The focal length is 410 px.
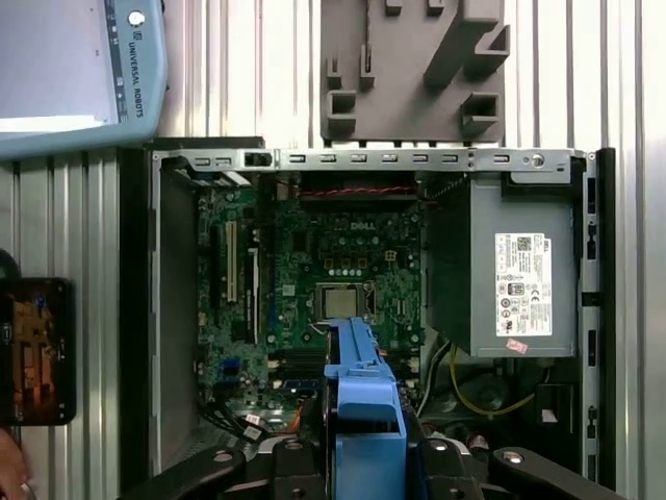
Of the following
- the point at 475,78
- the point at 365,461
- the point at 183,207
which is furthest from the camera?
the point at 475,78

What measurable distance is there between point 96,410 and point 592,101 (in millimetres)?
671

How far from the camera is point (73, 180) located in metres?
0.468

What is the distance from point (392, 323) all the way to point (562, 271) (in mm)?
189

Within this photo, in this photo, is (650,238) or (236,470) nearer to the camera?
(236,470)

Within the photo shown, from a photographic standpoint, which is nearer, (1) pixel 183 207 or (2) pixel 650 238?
(1) pixel 183 207

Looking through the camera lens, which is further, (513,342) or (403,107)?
(403,107)

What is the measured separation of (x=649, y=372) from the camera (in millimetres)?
467

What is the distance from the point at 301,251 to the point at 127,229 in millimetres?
193

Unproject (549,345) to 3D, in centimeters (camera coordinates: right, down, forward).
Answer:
(16.4, 6.8, 30.9)

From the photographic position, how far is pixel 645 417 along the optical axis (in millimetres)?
467

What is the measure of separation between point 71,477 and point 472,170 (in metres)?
0.542

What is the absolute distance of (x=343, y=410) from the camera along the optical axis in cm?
12.8

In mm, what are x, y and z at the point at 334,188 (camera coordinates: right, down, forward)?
(1, -50, 309)

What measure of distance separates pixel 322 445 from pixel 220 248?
0.355 metres

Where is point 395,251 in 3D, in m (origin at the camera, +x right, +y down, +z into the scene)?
(0.069, -0.003, 0.451)

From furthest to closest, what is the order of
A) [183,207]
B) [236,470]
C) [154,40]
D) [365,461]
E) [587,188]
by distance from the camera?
[154,40] > [183,207] > [587,188] > [365,461] > [236,470]

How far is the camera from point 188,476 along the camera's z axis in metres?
0.094

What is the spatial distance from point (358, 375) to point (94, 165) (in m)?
0.451

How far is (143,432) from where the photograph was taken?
294mm

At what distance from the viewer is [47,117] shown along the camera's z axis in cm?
43.7

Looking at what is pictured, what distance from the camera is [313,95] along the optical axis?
1.522ft

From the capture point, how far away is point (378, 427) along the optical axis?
131mm
